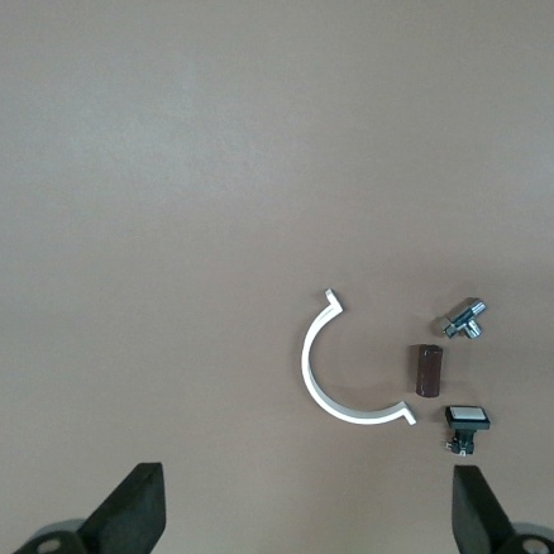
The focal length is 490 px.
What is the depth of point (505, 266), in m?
0.60
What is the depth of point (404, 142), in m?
0.57
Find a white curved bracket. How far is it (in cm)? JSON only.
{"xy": [348, 415], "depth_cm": 61.7}
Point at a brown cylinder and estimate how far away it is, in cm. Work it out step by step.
Location: (429, 359)
Edge pixels: (427, 396), (430, 346)
Size in the image = sqrt((430 - 427)^2 + (396 - 346)^2) = 50 px
Real size ≈ 6.4 cm
Distance = focal length * real size / size in the image = 490 * 6.4 / 50 = 62.7 cm
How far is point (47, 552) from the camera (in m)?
0.10
